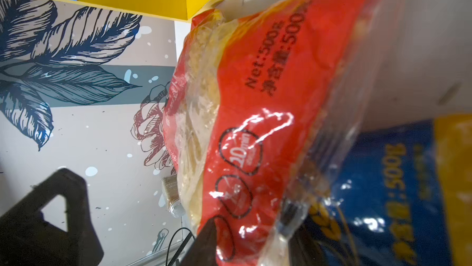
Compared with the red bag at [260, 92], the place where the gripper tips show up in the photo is lower.
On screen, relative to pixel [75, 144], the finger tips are lower.
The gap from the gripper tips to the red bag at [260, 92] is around 7 cm.
